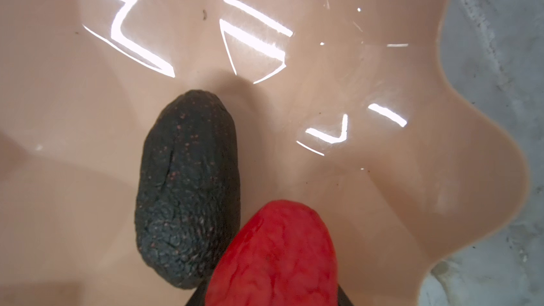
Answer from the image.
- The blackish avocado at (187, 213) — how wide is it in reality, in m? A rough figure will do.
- 0.04 m
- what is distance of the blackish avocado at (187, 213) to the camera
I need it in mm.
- 92 mm
